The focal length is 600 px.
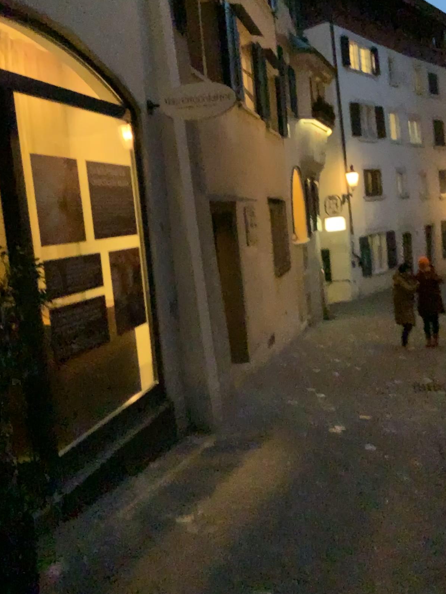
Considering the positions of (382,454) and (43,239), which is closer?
(43,239)

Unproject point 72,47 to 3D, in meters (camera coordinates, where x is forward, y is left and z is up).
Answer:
(3.70, 0.95, 1.56)

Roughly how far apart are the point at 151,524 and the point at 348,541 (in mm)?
1035

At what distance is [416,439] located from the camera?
469cm

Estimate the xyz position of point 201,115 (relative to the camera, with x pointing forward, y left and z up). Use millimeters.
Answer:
(4581, 163, 1402)

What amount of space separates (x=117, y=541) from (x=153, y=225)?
2.42 meters

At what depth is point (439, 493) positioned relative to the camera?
12.0ft

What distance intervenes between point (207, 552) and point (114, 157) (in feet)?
9.48

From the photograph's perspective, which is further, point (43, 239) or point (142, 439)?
point (142, 439)

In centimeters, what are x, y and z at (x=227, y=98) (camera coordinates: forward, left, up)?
(467, -3, 157)

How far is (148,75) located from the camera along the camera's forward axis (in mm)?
4825

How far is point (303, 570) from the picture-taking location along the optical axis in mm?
2769

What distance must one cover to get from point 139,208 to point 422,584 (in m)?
3.06

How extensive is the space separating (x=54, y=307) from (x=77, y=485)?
3.37 ft

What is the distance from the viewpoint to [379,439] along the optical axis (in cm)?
471

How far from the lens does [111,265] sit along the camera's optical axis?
13.5ft

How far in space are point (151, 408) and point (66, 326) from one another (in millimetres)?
1319

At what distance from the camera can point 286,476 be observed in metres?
3.96

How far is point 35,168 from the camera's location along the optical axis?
3396 mm

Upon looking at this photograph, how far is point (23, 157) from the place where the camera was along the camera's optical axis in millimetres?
3323
